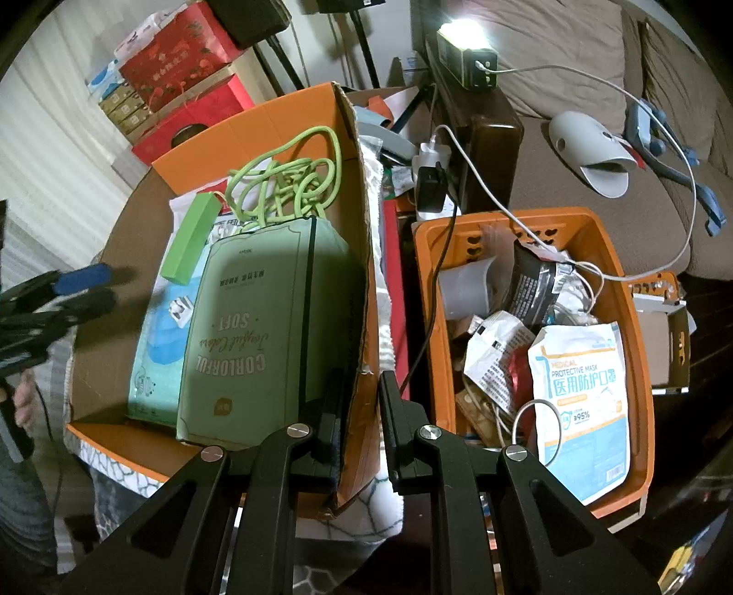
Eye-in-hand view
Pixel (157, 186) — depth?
25.3 cm

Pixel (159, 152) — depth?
51.1 cm

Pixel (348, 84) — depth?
82.8 cm

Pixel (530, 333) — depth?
22.8 cm

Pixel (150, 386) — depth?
19.2 cm

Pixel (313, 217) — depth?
14.7 cm

